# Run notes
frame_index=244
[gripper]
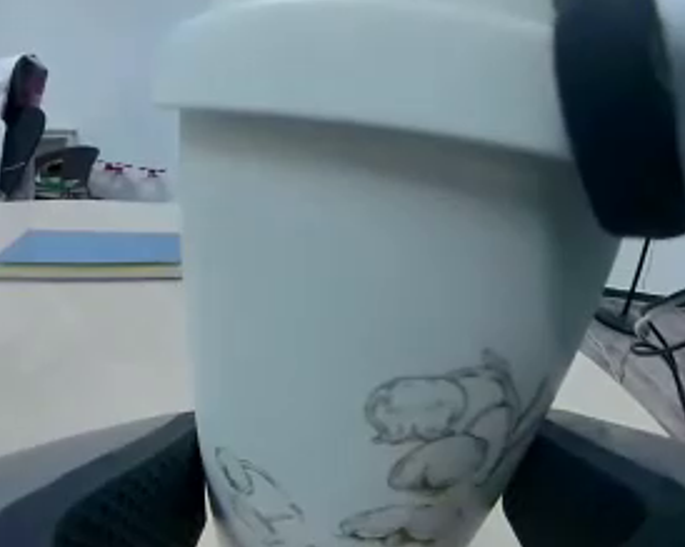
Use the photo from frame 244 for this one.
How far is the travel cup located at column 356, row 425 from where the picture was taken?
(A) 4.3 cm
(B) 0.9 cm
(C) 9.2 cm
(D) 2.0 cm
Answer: A
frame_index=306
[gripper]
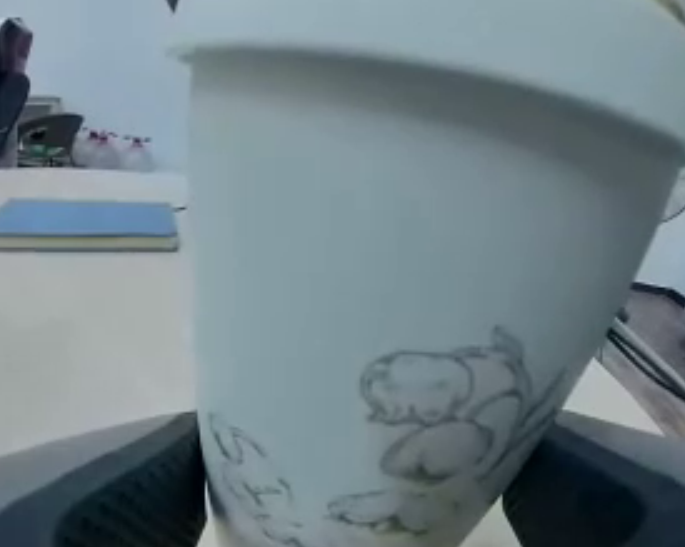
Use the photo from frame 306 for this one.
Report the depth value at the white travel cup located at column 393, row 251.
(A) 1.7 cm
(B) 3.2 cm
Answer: B
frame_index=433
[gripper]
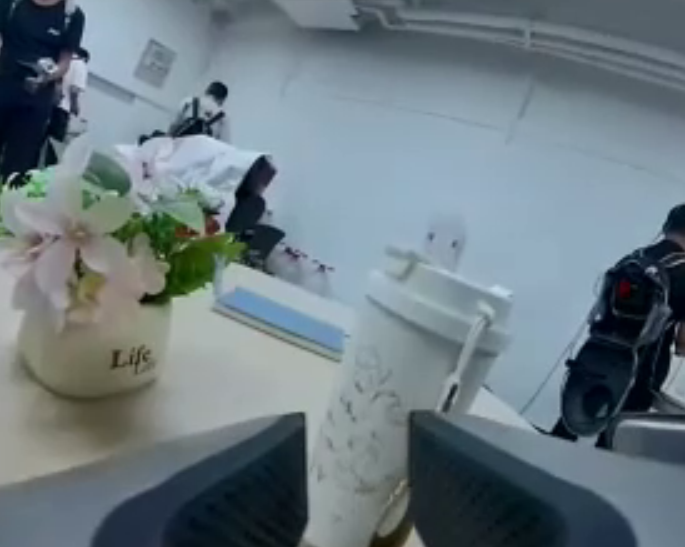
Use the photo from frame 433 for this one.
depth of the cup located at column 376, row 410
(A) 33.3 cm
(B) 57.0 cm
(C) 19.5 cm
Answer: C
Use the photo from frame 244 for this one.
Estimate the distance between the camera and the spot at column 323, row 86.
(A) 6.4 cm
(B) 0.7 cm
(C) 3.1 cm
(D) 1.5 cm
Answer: C
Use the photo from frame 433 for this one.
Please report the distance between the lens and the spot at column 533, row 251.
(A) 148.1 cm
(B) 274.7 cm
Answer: B
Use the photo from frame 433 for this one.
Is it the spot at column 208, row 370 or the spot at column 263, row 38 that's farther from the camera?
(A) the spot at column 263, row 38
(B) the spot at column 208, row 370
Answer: A
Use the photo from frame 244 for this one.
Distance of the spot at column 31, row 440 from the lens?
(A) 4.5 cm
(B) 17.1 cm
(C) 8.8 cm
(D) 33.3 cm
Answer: B
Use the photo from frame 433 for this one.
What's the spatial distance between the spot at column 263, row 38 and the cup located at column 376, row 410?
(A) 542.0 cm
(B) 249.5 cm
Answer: A
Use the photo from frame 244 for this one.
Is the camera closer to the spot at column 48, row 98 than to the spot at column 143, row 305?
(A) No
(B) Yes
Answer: A
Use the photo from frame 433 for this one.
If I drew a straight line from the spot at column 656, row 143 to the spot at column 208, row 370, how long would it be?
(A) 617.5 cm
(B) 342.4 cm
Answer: B
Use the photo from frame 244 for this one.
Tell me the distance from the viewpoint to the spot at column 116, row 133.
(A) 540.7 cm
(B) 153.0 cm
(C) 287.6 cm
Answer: C
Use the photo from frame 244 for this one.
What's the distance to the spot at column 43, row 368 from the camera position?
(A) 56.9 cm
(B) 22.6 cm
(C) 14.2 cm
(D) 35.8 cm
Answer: B
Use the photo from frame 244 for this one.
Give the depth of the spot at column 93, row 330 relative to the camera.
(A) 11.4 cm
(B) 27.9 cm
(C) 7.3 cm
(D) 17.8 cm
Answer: B
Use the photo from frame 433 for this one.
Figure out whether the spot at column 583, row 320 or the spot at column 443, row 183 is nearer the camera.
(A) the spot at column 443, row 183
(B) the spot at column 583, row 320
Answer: B
